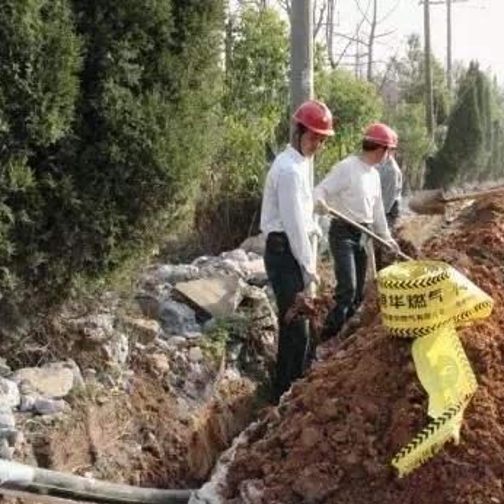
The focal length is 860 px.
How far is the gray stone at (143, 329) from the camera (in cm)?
569.1
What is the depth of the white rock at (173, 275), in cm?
678.1
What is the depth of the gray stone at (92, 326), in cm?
533.0
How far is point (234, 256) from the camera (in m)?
7.62
